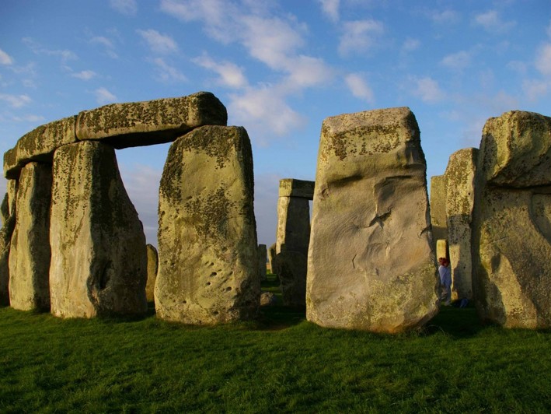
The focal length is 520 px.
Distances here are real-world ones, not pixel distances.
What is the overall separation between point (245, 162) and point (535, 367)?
482 centimetres

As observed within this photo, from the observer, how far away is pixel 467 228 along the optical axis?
11370 millimetres

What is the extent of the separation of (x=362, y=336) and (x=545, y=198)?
333cm

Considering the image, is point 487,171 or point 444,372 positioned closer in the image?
point 444,372

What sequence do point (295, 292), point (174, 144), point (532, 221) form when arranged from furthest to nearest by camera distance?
1. point (295, 292)
2. point (174, 144)
3. point (532, 221)

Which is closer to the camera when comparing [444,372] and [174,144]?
[444,372]

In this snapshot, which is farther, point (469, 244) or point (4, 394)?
point (469, 244)

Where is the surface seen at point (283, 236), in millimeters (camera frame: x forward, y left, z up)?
(18092, -272, -1015)

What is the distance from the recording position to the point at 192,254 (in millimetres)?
8106

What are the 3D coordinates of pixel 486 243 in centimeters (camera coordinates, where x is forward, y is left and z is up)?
(704, -288, -49)

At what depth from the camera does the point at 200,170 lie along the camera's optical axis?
8.30 metres

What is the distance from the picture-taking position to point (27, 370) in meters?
5.98

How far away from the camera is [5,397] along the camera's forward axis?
17.2 feet

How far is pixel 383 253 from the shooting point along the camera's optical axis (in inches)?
275

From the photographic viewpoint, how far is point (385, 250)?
6.99 metres

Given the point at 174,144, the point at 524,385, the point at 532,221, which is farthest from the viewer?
the point at 174,144

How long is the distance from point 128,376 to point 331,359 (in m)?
2.21

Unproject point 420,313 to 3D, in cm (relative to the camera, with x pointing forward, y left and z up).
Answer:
(666, -187, -137)

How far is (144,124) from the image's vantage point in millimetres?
8663

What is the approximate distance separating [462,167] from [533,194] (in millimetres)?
4591

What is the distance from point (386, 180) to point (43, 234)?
7078mm

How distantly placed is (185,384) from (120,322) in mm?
3440

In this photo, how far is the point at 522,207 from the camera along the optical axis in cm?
719
